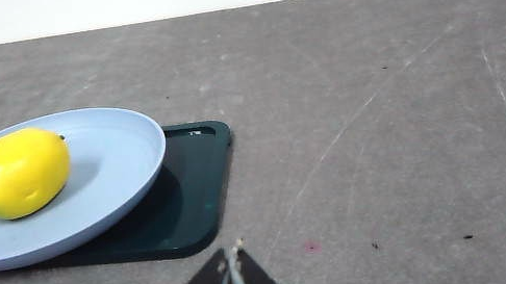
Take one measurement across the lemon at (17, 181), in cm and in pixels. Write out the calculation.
Actual span ~ 6.2 cm
Edge pixels: (17, 131), (17, 217)
Apparent span = 217 - 131 = 86 px
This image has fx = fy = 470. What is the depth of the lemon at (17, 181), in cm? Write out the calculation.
Distance from the camera = focal length * actual span / apparent span = 470 * 6.2 / 86 = 33.9 cm
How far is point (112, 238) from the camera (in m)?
0.316
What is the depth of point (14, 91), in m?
0.581
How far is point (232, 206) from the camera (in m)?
0.331
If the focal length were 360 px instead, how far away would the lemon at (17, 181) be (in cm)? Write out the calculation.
Distance from the camera = focal length * actual span / apparent span = 360 * 6.2 / 86 = 26.0 cm
